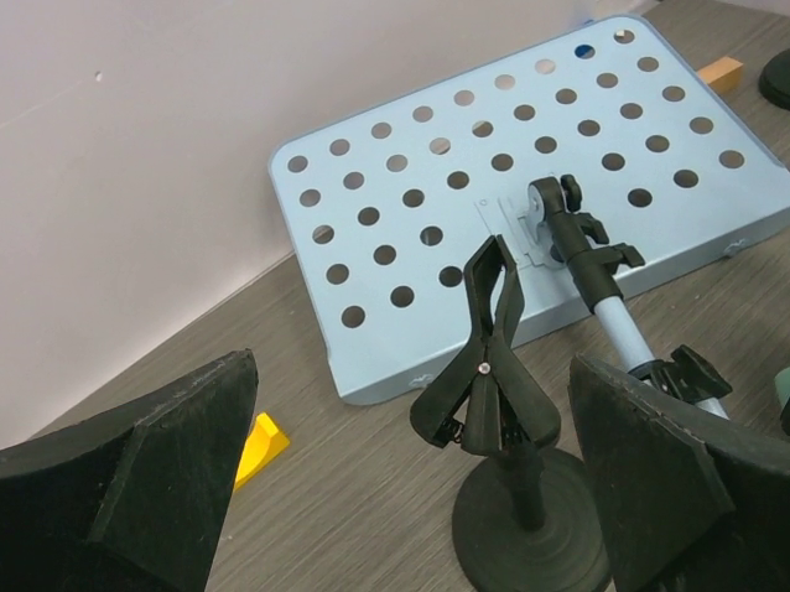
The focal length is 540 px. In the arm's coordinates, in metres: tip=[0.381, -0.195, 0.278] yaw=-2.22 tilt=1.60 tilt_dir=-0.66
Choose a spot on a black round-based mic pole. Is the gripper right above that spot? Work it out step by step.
Black round-based mic pole: pixel (516, 497)
Spot straight below the gripper: (443, 433)
Offset right in the image ~ 0.011 m
Offset up in the image ~ 0.028 m, ignoring height (the point only appears below the landing spot because of the viewpoint)
Image right, in the arm's axes = (cos(yaw), sin(yaw)) = (cos(-2.22), sin(-2.22)) = (-0.605, -0.797)
Image up, in the arm's axes = (-sin(yaw), cos(yaw)) = (0.797, -0.605)
Move = offset right * image right + offset up * image up = 0.011 * (-0.605, -0.797) + 0.028 * (0.797, -0.605) = (0.016, -0.026) m
Target = tip + move = (0.381, -0.195) + (0.016, -0.026) = (0.397, -0.221) m
Length of the move = sqrt(0.016**2 + (-0.026)**2) = 0.031 m
Lined up (within 0.02 m)? 0.031 >= 0.02, so no
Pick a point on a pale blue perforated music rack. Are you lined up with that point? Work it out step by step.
Pale blue perforated music rack: pixel (586, 159)
Spot straight below the gripper: (443, 433)
Offset right in the image ~ 0.109 m
Offset up in the image ~ 0.318 m
Image right, in the arm's axes = (cos(yaw), sin(yaw)) = (cos(-2.22), sin(-2.22)) = (-0.605, -0.797)
Image up, in the arm's axes = (-sin(yaw), cos(yaw)) = (0.797, -0.605)
Move = offset right * image right + offset up * image up = 0.109 * (-0.605, -0.797) + 0.318 * (0.797, -0.605) = (0.188, -0.279) m
Target = tip + move = (0.381, -0.195) + (0.188, -0.279) = (0.569, -0.474) m
Length of the move = sqrt(0.188**2 + (-0.279)**2) = 0.336 m
Lined up (within 0.02 m)? 0.336 >= 0.02, so no
